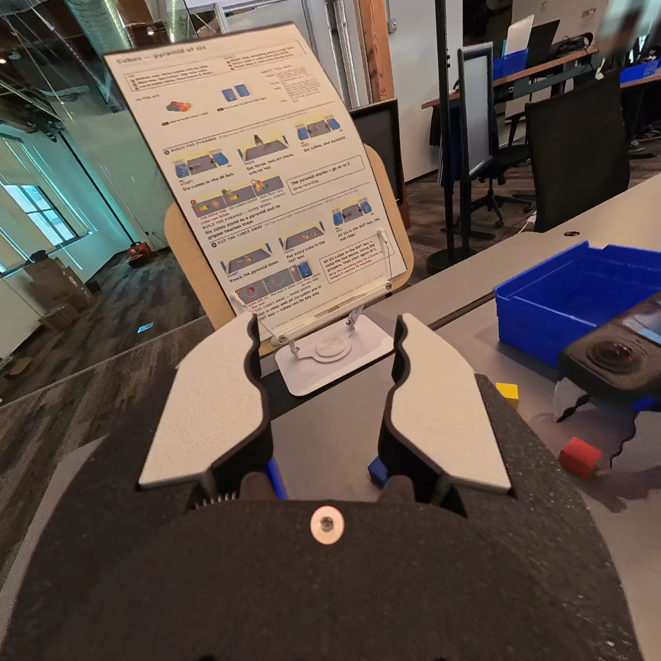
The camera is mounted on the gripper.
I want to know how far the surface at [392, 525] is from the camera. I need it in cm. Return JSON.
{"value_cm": 4.9}

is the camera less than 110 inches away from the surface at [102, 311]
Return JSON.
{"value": false}

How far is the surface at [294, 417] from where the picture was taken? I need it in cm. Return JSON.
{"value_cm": 46.1}

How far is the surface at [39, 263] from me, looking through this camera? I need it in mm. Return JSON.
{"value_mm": 3850}

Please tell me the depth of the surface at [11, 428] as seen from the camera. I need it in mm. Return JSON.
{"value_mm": 2049}

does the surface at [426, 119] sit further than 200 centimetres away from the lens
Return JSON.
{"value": true}

